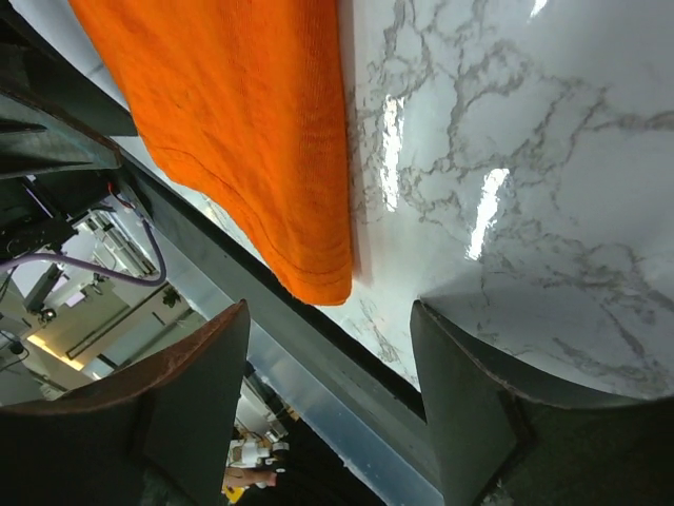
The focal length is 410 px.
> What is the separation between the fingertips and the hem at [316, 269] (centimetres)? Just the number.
1.6
